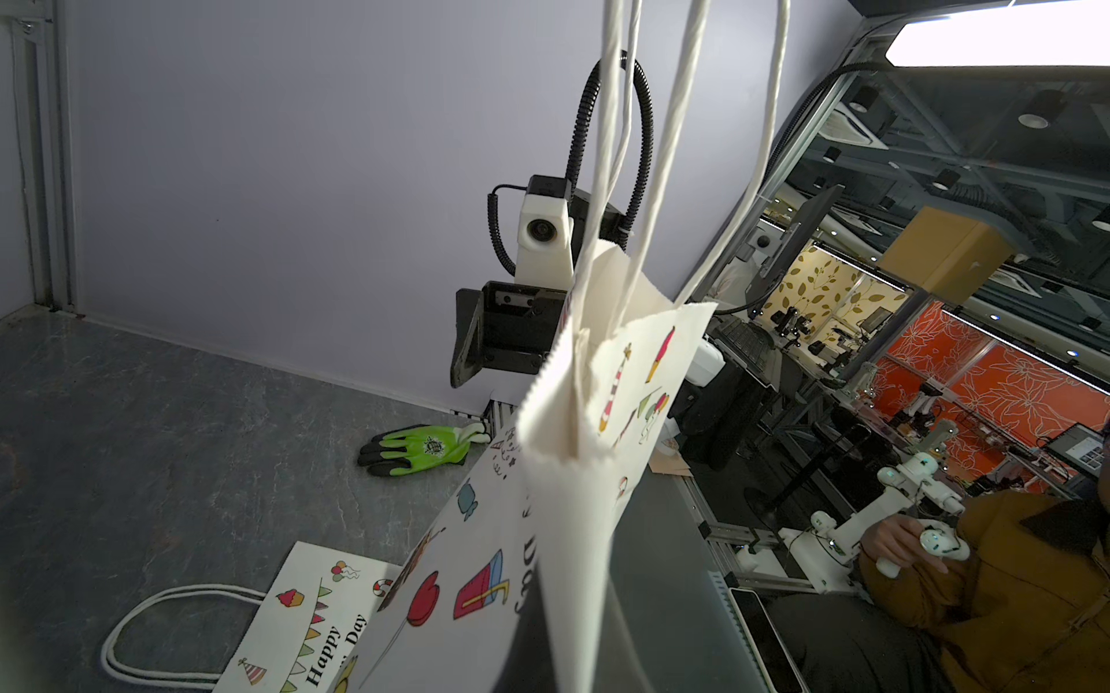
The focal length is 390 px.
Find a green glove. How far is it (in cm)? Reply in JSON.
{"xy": [406, 451], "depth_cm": 66.3}
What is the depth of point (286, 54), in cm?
52.3
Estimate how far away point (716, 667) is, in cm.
64.7
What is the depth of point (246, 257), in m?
0.625
